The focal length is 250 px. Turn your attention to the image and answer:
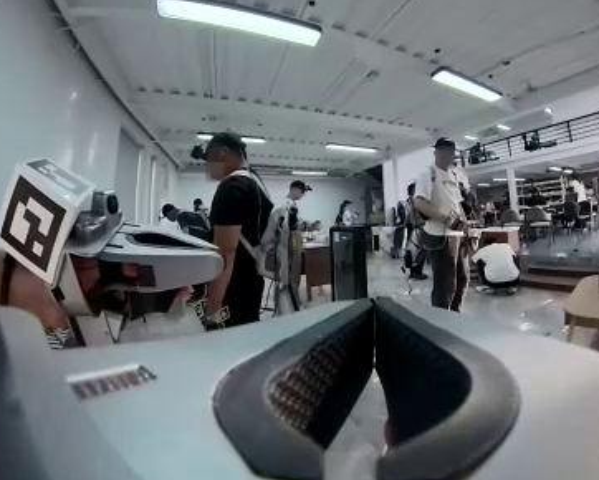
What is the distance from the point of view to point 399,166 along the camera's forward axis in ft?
15.172

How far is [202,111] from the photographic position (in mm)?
3778

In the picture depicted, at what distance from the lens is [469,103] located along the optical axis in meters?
2.892

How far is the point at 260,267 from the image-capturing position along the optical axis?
4.304 feet

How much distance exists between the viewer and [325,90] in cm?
300.7

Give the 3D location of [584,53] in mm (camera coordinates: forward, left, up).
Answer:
(1030, -3107, 1945)

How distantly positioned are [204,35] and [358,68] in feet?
5.626

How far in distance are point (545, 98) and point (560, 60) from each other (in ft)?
2.780

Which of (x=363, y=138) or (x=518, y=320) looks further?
(x=363, y=138)

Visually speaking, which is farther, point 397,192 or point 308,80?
point 397,192

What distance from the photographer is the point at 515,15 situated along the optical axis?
3.297ft

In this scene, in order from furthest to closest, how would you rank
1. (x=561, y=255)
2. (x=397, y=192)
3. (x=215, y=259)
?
(x=397, y=192) → (x=561, y=255) → (x=215, y=259)

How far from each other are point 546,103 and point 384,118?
2.753 metres

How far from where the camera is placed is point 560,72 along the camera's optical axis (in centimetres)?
151.4

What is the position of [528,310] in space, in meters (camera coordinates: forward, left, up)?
(1.989, -2.328, -0.936)

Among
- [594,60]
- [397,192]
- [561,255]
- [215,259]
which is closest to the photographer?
[215,259]

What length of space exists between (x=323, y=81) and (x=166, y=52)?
190.2cm

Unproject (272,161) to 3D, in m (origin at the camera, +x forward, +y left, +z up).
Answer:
(5.564, 0.666, 1.730)

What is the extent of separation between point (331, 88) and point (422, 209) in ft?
7.254

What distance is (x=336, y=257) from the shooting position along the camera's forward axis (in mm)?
2855

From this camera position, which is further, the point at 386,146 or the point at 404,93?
the point at 386,146

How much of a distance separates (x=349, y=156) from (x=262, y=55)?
3.194 meters

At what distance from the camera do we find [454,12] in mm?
1218
